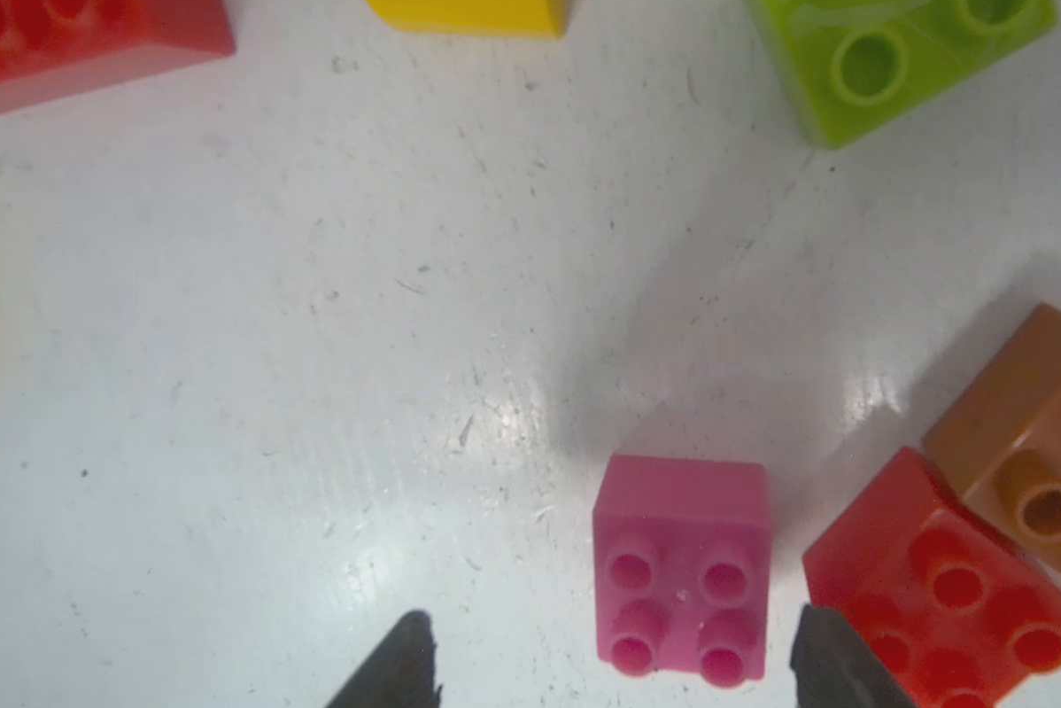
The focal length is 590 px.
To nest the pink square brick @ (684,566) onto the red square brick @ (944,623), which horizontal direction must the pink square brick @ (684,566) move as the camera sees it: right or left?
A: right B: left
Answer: A: right
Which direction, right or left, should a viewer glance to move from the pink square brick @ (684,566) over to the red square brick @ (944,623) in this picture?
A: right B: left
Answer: A: right
